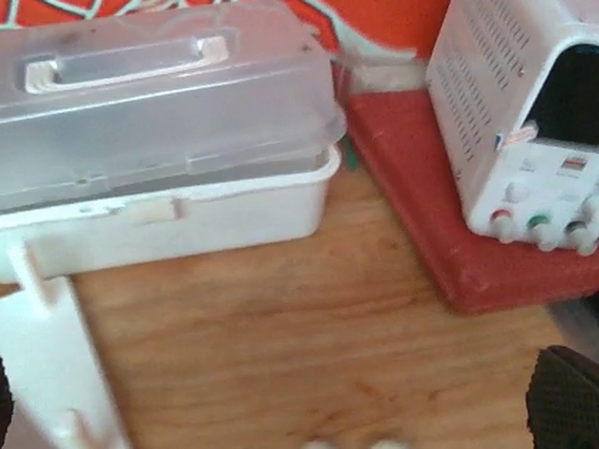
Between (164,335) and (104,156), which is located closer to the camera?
(104,156)

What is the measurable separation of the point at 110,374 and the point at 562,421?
1.015 ft

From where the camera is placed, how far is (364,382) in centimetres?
35.5

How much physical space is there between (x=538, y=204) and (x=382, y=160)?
0.431ft

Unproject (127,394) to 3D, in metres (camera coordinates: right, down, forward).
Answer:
(-0.105, 0.103, 0.339)

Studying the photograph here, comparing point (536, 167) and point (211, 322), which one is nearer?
point (536, 167)

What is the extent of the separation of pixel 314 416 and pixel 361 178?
0.220 metres

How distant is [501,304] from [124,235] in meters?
0.260

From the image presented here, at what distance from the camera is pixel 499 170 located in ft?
1.129

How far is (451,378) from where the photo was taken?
360mm

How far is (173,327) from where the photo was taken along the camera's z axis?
373 millimetres

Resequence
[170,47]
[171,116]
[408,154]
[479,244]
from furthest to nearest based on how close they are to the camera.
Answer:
[408,154] > [479,244] > [170,47] > [171,116]

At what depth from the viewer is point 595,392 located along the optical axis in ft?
0.264

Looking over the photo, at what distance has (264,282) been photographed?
0.404 m

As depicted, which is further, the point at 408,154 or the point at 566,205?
the point at 408,154

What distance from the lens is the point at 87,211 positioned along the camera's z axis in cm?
34.8

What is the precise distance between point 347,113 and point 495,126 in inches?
6.96

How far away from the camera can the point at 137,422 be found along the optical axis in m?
0.327

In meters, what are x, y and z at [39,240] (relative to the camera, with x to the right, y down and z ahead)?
(-0.172, 0.010, 0.357)

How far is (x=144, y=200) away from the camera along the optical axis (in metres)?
0.355

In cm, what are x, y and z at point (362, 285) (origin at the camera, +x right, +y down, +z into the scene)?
(4.5, 4.3, 40.7)

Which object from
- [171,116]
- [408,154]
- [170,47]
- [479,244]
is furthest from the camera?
[408,154]

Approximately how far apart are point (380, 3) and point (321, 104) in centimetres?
20.6
